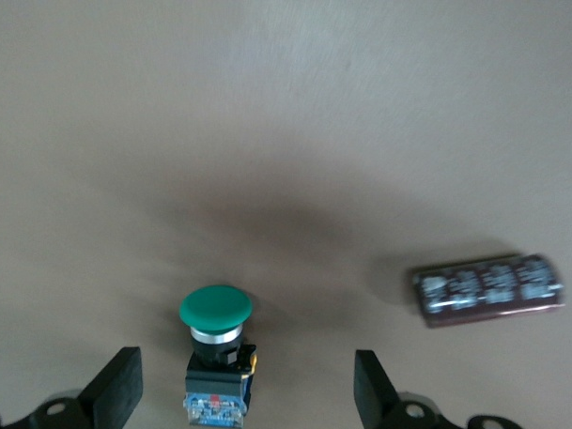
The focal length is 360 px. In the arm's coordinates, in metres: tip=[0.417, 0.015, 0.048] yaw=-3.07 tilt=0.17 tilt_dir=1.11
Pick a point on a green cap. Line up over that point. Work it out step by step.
Green cap: at (215, 309)
Spot straight below the gripper: (264, 303)
Offset right in the picture ~ -0.024 m
Offset up in the picture ~ 0.008 m
Picture right, in the arm's axes = (cos(yaw), sin(yaw)) = (cos(-3.07), sin(-3.07)) = (-0.997, -0.072)
Picture up, in the arm's axes = (-sin(yaw), cos(yaw)) = (0.072, -0.997)
Move = offset right * picture right + offset up * picture up = -0.024 * (-0.997, -0.072) + 0.008 * (0.072, -0.997) = (0.025, -0.006) m
Target = tip + move = (0.417, 0.015) + (0.025, -0.006) = (0.442, 0.009) m
Distance to move = sqrt(0.025**2 + (-0.006)**2) = 0.026 m
Lined up before the move (within 0.02 m)? 0.026 >= 0.02, so no
